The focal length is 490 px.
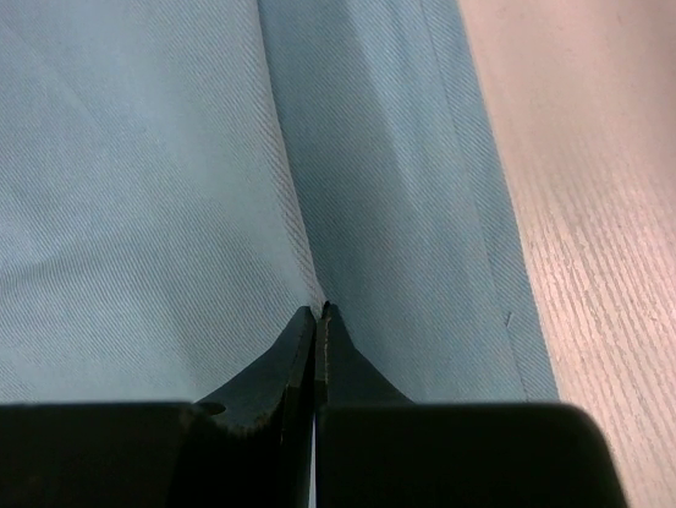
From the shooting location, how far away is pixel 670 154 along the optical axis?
0.169 m

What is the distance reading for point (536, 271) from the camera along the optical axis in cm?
18.0

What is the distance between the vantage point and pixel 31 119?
8.23 inches

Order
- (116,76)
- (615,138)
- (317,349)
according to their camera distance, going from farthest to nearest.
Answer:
1. (116,76)
2. (615,138)
3. (317,349)

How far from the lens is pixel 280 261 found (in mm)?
190

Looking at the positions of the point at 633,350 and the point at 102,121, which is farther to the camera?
the point at 102,121

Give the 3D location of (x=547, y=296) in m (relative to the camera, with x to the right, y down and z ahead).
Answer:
(0.078, 0.016, 0.179)

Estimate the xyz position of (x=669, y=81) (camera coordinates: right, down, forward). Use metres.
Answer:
(0.117, -0.061, 0.169)

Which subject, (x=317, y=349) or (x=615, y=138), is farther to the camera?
(x=615, y=138)

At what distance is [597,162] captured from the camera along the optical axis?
17.4cm

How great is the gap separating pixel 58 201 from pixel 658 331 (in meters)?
0.242

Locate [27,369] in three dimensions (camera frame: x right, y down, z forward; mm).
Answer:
(-132, 49, 203)

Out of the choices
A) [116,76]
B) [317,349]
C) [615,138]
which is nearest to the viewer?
[317,349]

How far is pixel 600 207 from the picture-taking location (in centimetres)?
17.4

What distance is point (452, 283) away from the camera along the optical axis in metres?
0.185

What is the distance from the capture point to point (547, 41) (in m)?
0.177

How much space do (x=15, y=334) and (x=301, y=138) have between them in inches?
5.84

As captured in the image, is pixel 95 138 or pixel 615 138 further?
pixel 95 138

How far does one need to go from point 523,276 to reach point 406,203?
52mm

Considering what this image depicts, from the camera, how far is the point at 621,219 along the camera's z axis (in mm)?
173

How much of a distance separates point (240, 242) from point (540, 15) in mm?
143

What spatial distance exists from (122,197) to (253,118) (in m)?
0.064
